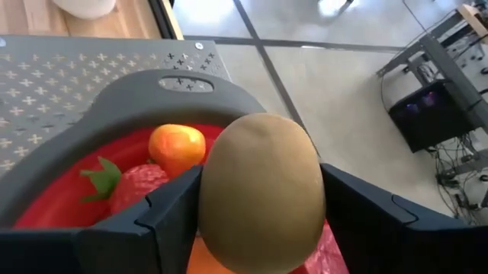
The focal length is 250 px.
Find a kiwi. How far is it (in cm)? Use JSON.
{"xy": [261, 193], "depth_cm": 8.1}
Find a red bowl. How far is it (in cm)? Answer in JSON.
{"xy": [46, 205], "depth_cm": 11.1}
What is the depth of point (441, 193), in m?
2.051
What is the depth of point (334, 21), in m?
2.594
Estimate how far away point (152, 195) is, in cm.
7.5
